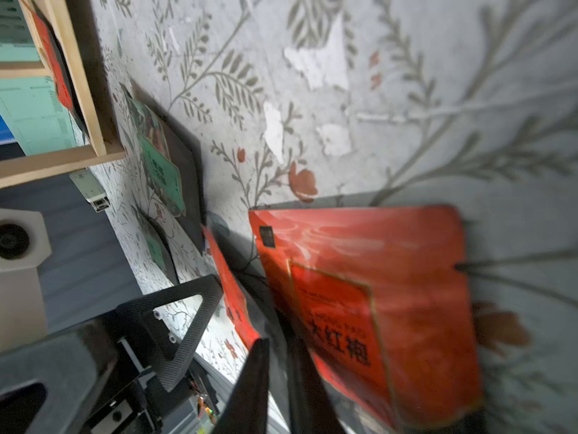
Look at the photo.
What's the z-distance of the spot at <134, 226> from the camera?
approximately 35.2 cm

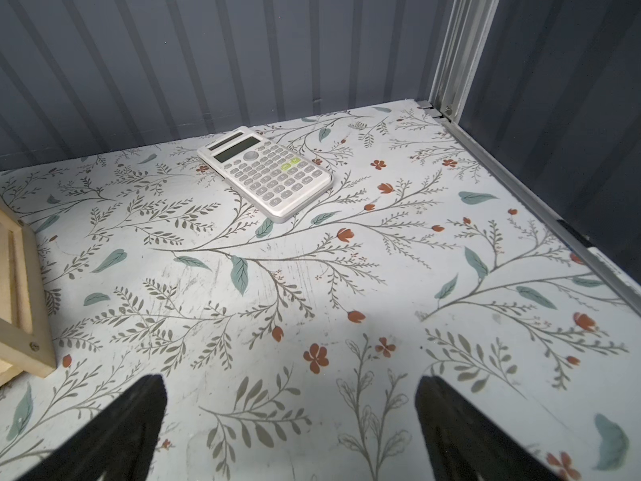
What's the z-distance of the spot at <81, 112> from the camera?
approximately 34.7 cm

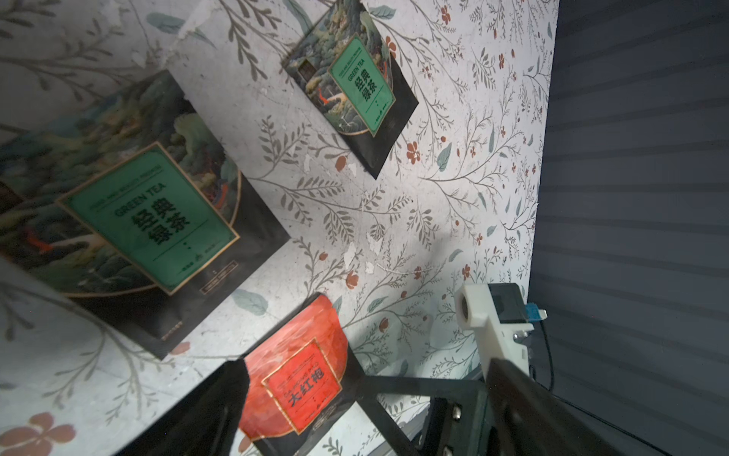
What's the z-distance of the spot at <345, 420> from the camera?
approximately 20.1 cm

